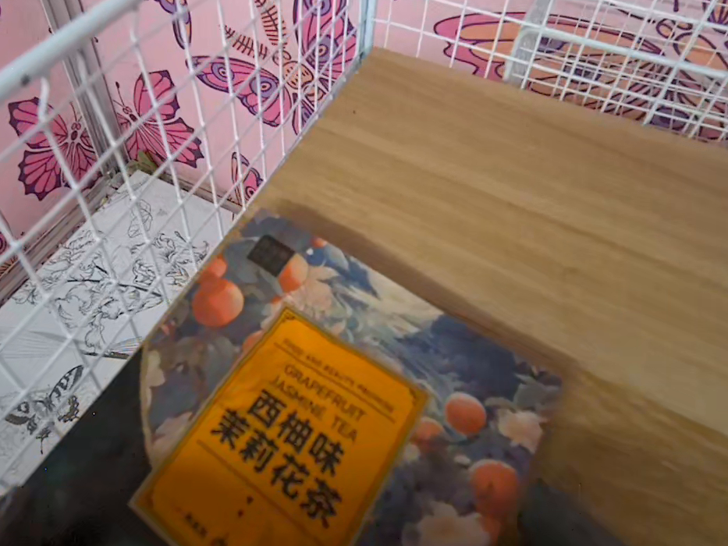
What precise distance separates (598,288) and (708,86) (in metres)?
0.35

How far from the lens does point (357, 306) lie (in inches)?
5.03

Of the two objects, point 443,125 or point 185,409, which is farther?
point 443,125

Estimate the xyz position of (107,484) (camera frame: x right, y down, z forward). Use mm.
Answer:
(-50, 38, 99)

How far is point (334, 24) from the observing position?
1.556 feet

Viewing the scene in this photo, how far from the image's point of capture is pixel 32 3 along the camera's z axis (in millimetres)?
536

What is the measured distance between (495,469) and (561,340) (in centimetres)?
3.7

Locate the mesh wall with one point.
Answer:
[27,83]

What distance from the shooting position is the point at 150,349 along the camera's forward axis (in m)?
0.12

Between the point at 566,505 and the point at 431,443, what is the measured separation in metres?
0.03

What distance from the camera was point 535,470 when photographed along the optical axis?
0.375 feet

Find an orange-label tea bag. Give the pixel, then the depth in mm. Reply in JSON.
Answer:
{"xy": [297, 434], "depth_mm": 107}

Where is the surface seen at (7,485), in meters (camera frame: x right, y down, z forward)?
(-0.342, 0.190, 0.474)

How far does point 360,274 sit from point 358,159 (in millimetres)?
43

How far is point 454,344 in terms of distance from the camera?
0.12 m

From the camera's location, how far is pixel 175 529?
0.313ft

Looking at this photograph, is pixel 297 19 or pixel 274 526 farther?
pixel 297 19

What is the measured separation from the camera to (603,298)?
14.1 cm

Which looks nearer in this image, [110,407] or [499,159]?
[110,407]
